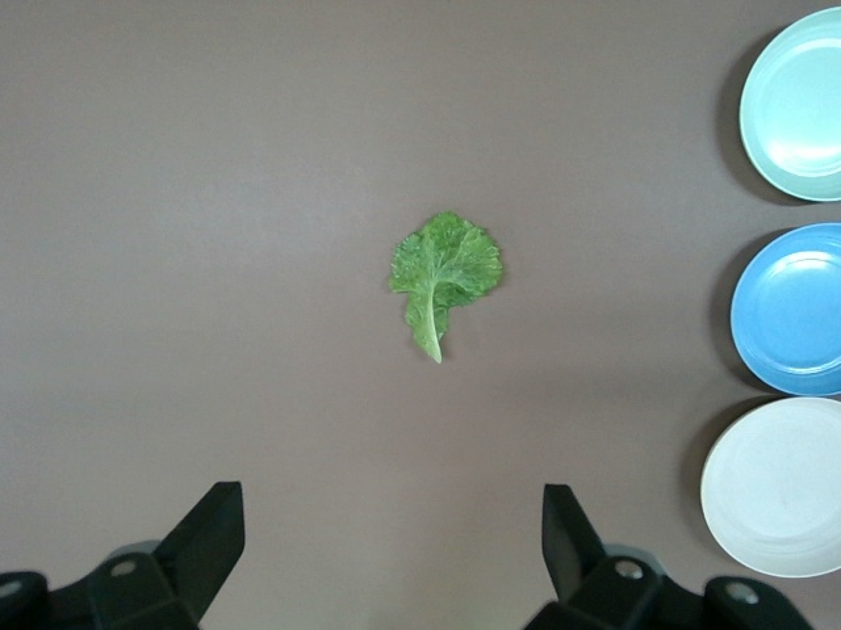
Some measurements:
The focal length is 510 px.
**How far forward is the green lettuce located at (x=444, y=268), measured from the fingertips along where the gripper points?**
43.6 cm

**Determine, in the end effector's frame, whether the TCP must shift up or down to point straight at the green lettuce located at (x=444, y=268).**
up

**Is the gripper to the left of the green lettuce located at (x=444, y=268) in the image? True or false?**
true

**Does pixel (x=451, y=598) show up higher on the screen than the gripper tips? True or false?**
false

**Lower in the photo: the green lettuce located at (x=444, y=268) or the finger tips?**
the finger tips

